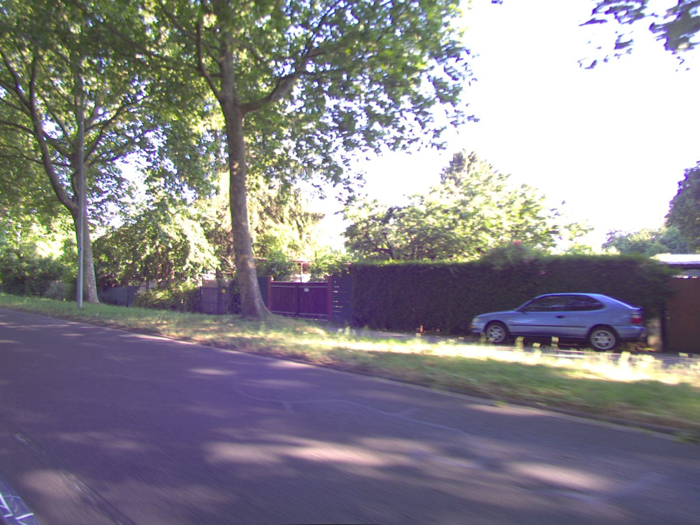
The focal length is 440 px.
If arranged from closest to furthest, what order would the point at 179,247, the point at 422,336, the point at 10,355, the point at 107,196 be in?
the point at 10,355 < the point at 422,336 < the point at 107,196 < the point at 179,247

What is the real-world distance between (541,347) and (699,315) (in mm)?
3658

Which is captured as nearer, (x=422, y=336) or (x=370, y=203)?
(x=422, y=336)

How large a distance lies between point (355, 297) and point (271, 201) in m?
10.6

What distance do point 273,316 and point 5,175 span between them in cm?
2028

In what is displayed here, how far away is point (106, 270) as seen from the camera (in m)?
26.2

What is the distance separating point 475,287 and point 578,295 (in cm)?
355

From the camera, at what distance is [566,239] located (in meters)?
18.1

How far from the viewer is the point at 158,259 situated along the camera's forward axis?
25840 millimetres

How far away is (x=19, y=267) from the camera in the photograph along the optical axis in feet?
131

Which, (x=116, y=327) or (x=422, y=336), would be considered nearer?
(x=116, y=327)

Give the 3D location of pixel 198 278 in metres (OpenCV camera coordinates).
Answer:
(-9.09, 0.96, 25.96)

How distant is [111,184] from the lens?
2112cm

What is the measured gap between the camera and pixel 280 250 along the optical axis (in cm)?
2124

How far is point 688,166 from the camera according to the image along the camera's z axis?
27908 millimetres

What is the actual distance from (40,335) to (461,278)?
11918mm

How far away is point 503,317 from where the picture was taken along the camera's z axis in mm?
11763

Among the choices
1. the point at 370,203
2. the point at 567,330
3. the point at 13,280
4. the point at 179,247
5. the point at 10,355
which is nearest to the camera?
the point at 10,355

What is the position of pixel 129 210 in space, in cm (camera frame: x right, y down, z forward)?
(-1179, -272, 2293)

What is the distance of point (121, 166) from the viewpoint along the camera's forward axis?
1041 inches

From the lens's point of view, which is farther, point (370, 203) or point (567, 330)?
point (370, 203)

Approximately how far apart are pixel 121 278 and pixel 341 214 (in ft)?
49.9

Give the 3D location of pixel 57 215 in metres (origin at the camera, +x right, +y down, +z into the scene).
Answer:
(-16.59, -2.62, 24.25)
